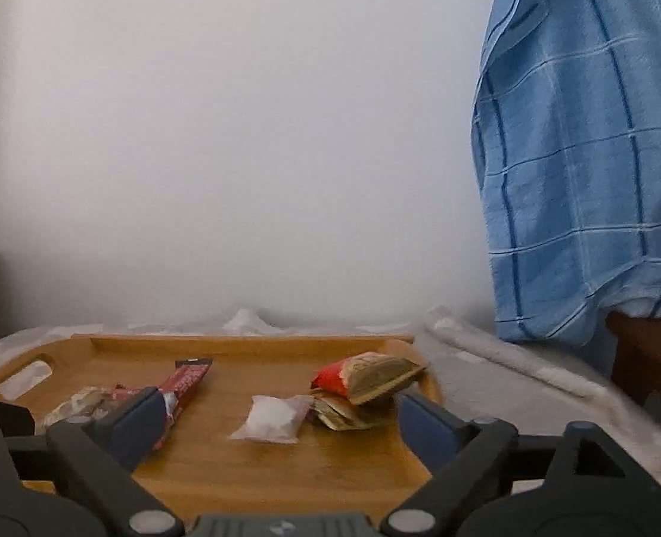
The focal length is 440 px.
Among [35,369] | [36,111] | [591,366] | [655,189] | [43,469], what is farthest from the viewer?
[36,111]

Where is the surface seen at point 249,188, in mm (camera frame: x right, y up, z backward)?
(-113, 113, -614)

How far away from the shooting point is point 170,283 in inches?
25.24

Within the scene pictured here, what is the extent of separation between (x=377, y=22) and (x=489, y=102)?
19.0 centimetres

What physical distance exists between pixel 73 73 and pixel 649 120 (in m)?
0.806

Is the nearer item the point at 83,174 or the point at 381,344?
the point at 381,344

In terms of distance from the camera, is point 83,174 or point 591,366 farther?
point 83,174

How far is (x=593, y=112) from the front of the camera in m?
0.451

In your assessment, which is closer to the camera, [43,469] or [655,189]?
[43,469]

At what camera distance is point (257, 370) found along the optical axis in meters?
0.399

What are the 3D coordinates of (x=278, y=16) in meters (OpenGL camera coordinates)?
(-0.066, 0.360, -0.562)

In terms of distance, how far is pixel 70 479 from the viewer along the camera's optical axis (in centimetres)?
6.3

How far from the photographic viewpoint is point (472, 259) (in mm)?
619

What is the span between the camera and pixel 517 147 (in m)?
0.507

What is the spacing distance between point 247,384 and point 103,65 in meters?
0.548

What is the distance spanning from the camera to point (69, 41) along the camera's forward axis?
0.569 meters

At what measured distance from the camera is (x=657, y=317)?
42.4cm

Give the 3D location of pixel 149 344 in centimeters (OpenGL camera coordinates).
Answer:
(-18.9, -7.9, -43.5)

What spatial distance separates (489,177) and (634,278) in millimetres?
223

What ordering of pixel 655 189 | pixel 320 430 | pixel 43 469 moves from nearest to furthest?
1. pixel 43 469
2. pixel 320 430
3. pixel 655 189

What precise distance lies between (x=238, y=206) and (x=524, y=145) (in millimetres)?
394

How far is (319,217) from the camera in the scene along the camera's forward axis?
619 millimetres

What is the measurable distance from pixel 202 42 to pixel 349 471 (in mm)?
591
